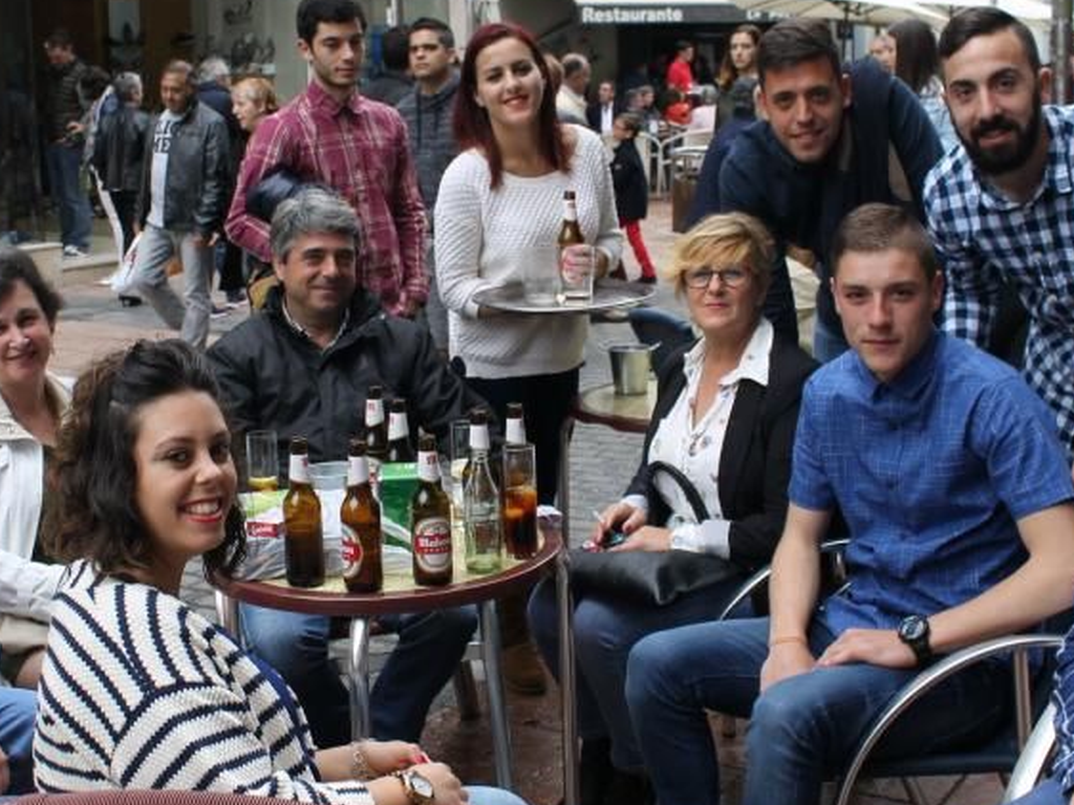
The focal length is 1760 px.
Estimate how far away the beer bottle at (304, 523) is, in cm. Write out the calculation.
Endpoints: (297, 440), (307, 588)
Physical span ≈ 28.7 cm
Apparent span = √((307 - 297)² + (588 - 440)²) = 148 px
Depth = focal length × physical span / apparent span = 1760 × 28.7 / 148 = 341.3 cm
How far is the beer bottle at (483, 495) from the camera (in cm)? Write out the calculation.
Endpoints: (477, 415), (483, 575)
Physical span ≈ 32.7 cm
Apparent span = √((483 - 477)² + (575 - 415)²) = 160 px
Depth = focal length × physical span / apparent span = 1760 × 32.7 / 160 = 359.7 cm
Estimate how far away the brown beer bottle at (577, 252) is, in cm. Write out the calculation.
Endpoints: (574, 191), (577, 300)
Physical span ≈ 31.1 cm
Apparent span = √((577 - 574)² + (300 - 191)²) = 109 px
Depth = focal length × physical span / apparent span = 1760 × 31.1 / 109 = 502.2 cm
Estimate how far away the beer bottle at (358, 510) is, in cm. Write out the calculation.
Endpoints: (358, 444), (362, 594)
Physical span ≈ 28.6 cm
Apparent span = √((362 - 358)² + (594 - 444)²) = 150 px
Depth = focal length × physical span / apparent span = 1760 × 28.6 / 150 = 335.6 cm
